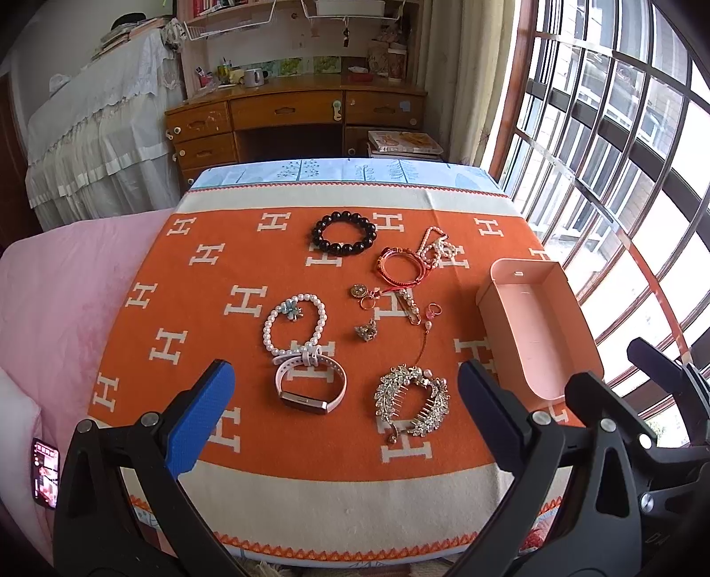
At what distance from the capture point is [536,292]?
31.7 centimetres

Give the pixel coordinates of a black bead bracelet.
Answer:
[344, 232]

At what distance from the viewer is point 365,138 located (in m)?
1.084

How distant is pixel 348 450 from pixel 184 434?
7.21 inches

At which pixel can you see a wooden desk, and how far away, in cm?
(293, 116), 99.9 cm

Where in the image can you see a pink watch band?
[311,386]

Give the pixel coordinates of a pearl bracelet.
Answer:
[295, 329]

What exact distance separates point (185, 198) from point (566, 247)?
6.412 ft

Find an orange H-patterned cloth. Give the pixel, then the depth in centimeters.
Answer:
(249, 249), 36.6 centimeters

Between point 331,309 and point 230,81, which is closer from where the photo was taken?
point 331,309

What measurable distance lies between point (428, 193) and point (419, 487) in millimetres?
450

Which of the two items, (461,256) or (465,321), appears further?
(461,256)

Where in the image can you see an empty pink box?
(539, 329)

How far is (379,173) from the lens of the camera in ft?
1.690

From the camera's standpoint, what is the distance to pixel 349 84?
0.953 metres

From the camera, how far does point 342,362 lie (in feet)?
0.864

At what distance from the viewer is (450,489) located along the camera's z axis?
0.176 metres

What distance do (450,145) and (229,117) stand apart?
36.35 inches

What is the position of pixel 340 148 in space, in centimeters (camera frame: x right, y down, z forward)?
(-3.4, -61.5, 118.6)

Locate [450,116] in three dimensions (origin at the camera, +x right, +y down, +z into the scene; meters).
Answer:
(0.381, -0.602, 0.832)

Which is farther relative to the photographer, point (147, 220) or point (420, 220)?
point (147, 220)

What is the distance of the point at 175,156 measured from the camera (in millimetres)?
1065

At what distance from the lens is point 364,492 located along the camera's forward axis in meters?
0.180
